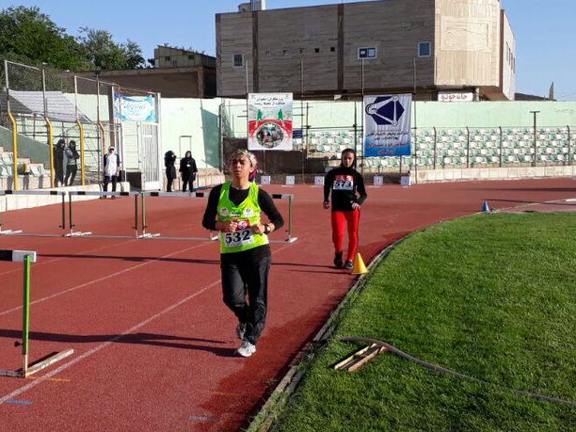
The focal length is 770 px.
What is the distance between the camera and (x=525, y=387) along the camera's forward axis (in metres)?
5.57

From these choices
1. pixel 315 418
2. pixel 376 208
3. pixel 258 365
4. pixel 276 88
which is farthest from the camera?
pixel 276 88

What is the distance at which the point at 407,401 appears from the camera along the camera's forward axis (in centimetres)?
526

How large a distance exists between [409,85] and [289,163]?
20956 mm

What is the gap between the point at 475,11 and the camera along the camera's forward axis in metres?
55.3

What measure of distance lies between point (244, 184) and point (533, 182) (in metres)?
33.9

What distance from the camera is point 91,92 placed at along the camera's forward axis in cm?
3753

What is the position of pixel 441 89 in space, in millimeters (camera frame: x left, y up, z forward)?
(-10877, 8982, 56146)

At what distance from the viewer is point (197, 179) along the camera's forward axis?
112 feet

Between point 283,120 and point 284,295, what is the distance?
25.9 meters

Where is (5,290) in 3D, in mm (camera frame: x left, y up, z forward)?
(3624, -953, 9622)

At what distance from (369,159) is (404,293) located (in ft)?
102

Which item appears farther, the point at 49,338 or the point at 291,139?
the point at 291,139

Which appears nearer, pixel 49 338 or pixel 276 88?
pixel 49 338

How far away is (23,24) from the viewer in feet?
243

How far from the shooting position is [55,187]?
24.1m

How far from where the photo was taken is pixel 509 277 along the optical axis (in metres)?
9.94

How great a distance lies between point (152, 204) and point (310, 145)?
51.9 feet

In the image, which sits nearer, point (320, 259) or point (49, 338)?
point (49, 338)

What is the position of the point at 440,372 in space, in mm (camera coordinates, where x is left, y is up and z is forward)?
(-1141, -1175, 5908)

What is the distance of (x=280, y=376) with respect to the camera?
612 cm

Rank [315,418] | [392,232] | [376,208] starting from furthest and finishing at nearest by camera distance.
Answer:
[376,208], [392,232], [315,418]

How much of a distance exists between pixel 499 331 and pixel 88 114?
98.9ft
